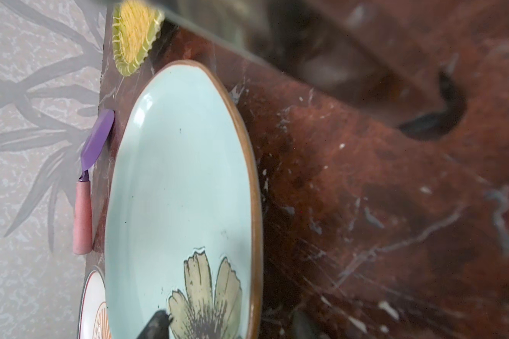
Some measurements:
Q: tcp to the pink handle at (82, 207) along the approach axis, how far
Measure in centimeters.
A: 24.9 centimeters
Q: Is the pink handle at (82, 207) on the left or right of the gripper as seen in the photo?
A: left
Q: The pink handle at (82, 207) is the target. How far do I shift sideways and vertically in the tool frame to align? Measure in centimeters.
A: left by 20.1 centimeters / down by 11.5 centimeters
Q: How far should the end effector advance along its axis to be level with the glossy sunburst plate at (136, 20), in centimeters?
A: 24.2 centimeters
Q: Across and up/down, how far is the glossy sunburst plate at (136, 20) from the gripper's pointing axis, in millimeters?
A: left by 90 millimeters / up by 101 millimeters
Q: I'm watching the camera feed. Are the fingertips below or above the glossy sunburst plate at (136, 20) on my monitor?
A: below
